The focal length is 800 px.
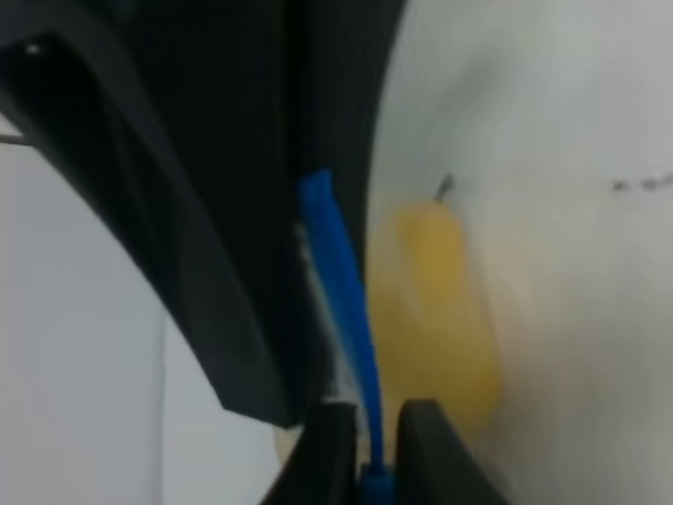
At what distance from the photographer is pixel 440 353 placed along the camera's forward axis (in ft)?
0.869

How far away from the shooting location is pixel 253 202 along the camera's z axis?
0.110 metres

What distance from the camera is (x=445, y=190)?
12.05 inches

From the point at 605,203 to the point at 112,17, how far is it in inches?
7.58

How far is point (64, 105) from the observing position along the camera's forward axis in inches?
4.91

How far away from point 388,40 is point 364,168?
1.9 cm

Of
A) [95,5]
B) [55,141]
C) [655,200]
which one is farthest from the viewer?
[655,200]

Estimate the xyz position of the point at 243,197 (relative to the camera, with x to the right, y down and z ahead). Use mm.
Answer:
(-13, -8, 109)

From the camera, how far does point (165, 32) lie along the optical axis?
95 millimetres

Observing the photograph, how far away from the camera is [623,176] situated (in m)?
0.245

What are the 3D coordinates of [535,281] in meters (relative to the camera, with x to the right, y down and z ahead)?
(0.068, 0.010, 0.271)

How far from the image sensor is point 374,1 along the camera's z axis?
0.111 meters

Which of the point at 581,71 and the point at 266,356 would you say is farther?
the point at 581,71

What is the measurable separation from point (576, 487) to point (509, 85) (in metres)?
0.137

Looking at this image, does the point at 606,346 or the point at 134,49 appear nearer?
the point at 134,49

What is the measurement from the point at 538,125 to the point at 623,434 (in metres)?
0.104

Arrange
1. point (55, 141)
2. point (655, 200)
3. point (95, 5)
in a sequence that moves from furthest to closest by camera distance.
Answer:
point (655, 200) → point (55, 141) → point (95, 5)

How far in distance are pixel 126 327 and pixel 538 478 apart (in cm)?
33.0

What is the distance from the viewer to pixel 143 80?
96mm

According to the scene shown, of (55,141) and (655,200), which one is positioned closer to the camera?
(55,141)

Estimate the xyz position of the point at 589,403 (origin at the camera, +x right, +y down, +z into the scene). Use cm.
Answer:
(8.0, 4.8, 25.3)

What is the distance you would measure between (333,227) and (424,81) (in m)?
0.213

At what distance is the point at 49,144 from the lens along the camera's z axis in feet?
0.414
